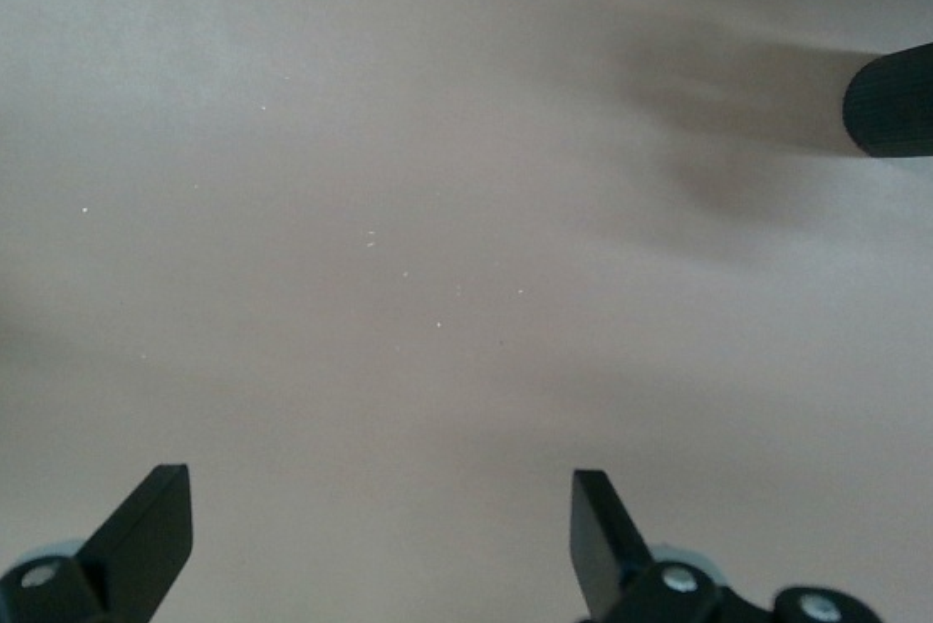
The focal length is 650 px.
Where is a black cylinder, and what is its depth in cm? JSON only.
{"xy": [905, 99], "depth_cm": 52.0}
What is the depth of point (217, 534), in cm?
63.8
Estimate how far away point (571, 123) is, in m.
0.601
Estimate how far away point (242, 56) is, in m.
0.585
